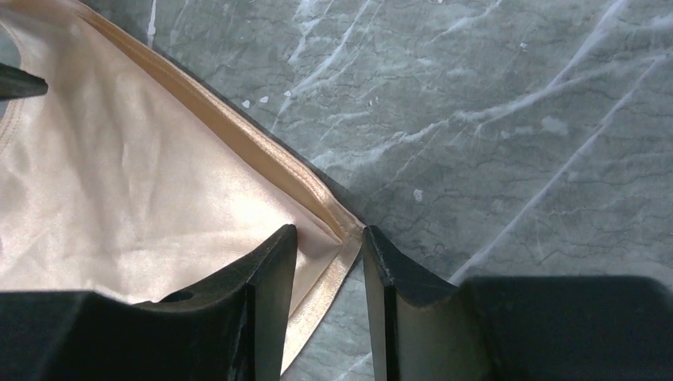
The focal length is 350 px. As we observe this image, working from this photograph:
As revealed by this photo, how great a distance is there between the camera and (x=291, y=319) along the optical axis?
179 mm

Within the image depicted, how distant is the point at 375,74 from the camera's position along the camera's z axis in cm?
14.1

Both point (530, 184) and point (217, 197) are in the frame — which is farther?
point (217, 197)

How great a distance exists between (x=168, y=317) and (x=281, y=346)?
0.261 feet

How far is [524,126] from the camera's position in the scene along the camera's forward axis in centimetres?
12.4

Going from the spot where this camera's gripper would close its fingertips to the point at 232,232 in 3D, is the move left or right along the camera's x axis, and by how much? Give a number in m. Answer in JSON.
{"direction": "left", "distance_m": 0.053}

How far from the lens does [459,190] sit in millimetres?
136

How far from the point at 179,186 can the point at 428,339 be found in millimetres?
176

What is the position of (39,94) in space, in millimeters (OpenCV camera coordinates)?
(-187, -58, 210)

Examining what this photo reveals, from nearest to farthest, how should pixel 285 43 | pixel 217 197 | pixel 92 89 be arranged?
pixel 285 43 < pixel 217 197 < pixel 92 89

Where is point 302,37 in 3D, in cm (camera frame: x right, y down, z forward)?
(-1.8, -6.7, 15.1)

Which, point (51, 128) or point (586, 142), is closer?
point (586, 142)

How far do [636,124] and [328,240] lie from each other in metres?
0.122

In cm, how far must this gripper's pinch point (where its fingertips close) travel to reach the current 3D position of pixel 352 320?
4.8

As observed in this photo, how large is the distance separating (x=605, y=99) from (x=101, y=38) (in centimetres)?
24.7

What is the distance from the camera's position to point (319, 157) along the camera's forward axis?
158mm

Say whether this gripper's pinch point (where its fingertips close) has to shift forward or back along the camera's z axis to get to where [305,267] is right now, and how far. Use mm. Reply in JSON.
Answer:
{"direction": "forward", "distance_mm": 19}

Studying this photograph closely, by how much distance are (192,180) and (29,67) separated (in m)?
0.151

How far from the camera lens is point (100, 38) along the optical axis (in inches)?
7.69

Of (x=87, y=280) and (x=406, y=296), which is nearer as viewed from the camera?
(x=406, y=296)

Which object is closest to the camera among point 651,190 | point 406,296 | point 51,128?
point 406,296

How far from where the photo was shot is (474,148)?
13.1 centimetres

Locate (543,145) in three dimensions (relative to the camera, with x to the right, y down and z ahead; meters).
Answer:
(0.072, -0.015, 0.122)

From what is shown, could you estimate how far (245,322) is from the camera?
0.239 feet

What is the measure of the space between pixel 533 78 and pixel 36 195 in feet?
1.046

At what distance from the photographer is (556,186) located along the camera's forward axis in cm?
12.3

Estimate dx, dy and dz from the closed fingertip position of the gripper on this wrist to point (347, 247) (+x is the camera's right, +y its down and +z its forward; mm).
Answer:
(8, 8, 8)
